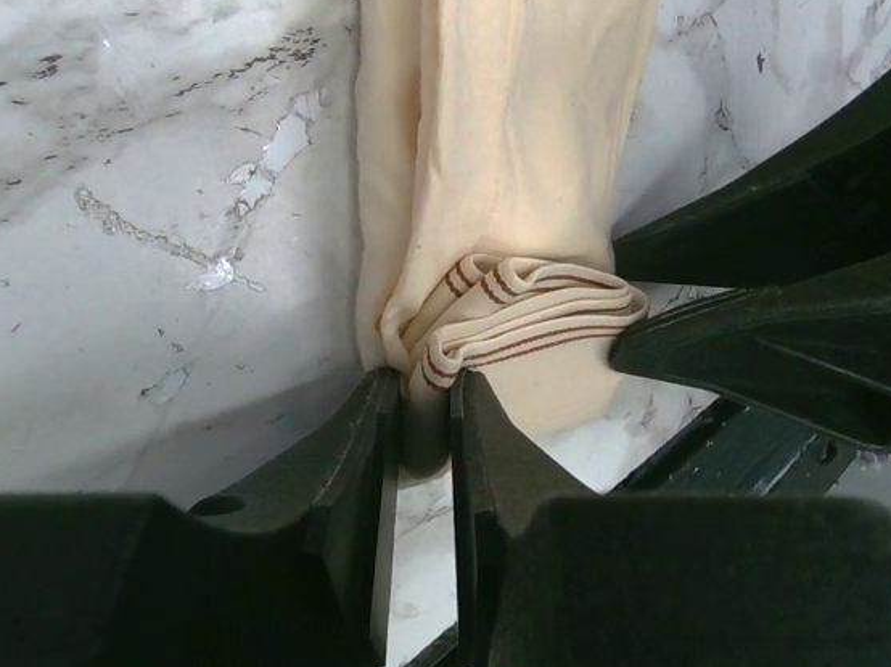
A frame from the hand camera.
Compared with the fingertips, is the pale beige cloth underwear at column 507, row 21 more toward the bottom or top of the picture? Top.
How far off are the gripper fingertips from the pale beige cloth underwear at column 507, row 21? 8.3 centimeters.
